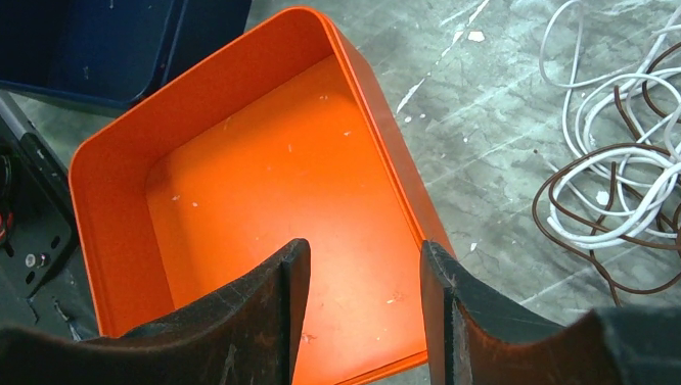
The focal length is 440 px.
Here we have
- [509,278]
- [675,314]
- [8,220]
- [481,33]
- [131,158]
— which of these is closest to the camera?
[675,314]

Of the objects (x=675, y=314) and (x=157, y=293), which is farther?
(x=157, y=293)

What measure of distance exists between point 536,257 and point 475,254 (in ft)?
0.099

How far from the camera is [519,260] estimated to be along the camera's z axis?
0.219 metres

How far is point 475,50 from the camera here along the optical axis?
0.244m

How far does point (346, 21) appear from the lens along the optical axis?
282 mm

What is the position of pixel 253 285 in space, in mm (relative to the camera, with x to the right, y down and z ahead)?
(-20, 22, 105)

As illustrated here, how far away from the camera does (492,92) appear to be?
0.779 feet

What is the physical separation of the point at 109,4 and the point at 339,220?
0.892ft

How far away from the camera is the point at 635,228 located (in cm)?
19.6

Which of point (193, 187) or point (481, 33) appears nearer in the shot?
point (481, 33)

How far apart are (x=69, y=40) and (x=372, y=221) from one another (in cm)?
30.9

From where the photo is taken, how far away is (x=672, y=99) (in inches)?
7.89

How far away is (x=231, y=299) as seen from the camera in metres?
0.096

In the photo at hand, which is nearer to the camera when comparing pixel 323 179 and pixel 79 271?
pixel 323 179

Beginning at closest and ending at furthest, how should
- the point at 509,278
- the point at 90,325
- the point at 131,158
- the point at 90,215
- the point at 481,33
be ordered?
the point at 509,278, the point at 481,33, the point at 90,215, the point at 131,158, the point at 90,325

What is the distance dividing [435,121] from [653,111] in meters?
0.110

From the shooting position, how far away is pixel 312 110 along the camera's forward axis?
0.919ft

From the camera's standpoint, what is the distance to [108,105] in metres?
0.272

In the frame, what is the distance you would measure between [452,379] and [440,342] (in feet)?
0.045

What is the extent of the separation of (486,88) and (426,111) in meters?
0.035

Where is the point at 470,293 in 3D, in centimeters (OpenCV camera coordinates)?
(2.8, 2.2, 9.2)

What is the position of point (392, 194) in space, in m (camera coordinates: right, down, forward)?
(0.030, 0.001, 0.251)
